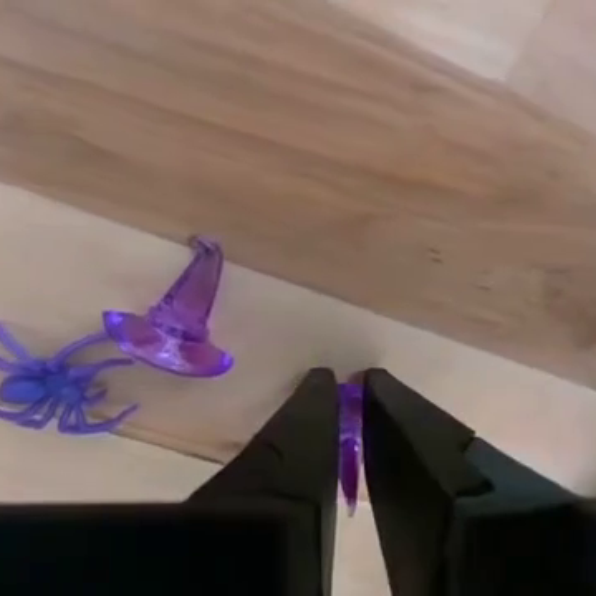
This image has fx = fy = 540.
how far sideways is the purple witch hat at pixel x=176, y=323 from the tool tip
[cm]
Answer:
Left: 3.4 centimetres
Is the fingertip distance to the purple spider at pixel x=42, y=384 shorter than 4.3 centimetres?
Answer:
No
